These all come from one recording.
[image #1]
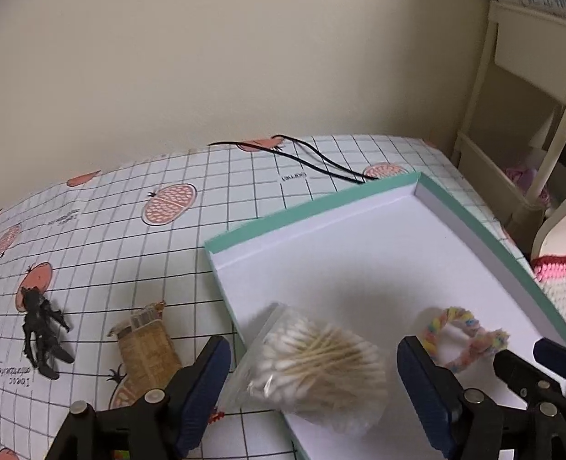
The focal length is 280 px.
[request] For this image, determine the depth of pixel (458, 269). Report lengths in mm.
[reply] 215
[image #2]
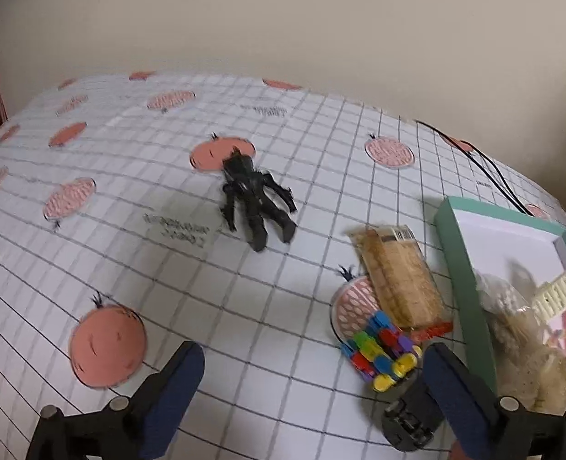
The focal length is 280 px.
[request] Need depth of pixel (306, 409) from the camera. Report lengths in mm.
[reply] 146
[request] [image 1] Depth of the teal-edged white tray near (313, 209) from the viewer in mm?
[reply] 244
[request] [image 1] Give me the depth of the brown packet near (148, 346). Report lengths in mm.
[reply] 156
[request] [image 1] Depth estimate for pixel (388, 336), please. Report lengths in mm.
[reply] 177
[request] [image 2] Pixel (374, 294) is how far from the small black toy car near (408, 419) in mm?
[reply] 97
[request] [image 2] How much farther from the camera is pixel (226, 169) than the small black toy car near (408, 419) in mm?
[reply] 124
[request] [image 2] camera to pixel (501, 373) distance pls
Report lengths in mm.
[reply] 136
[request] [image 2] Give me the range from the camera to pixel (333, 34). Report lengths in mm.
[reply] 362
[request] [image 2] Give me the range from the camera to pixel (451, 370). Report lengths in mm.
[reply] 73
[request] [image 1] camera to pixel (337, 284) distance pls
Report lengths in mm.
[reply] 210
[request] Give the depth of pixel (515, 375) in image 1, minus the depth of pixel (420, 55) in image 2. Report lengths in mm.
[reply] -239
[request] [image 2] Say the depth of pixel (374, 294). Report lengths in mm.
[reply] 198
